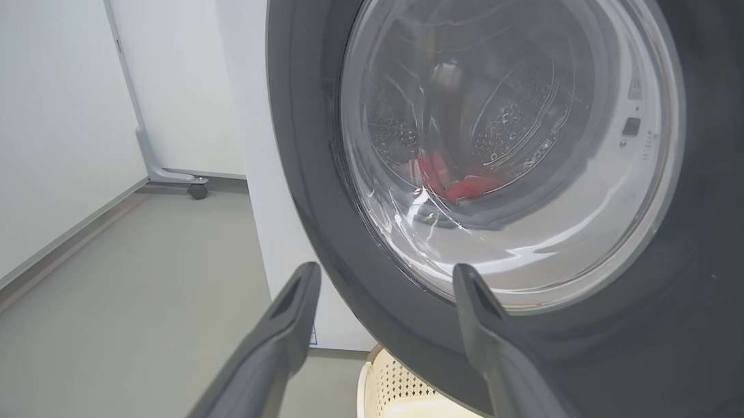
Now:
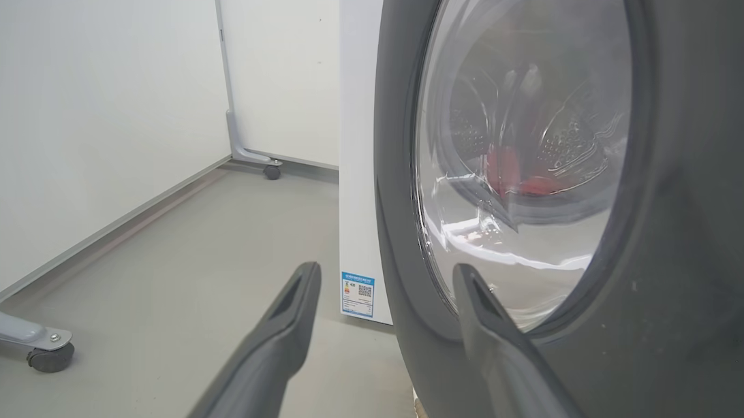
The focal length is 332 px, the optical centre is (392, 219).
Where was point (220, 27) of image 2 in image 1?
[115, 37]
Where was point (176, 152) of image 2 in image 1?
[77, 182]
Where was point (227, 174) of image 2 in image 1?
[147, 198]
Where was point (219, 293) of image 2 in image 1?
[141, 340]
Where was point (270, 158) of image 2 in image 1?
[194, 176]
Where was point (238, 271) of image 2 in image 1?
[162, 311]
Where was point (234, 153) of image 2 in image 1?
[151, 174]
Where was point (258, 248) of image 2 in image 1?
[186, 280]
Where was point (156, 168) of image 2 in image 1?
[54, 204]
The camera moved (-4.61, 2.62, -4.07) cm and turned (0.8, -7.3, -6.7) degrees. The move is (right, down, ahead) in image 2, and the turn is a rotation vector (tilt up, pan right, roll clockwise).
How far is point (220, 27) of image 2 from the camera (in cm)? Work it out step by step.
Same point in image 1: (115, 37)
Lens distortion: too large to triangulate
Estimated depth: about 96.7 cm
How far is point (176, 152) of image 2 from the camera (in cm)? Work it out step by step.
Same point in image 1: (77, 182)
Lens distortion: too large to triangulate
Estimated depth: about 92.2 cm
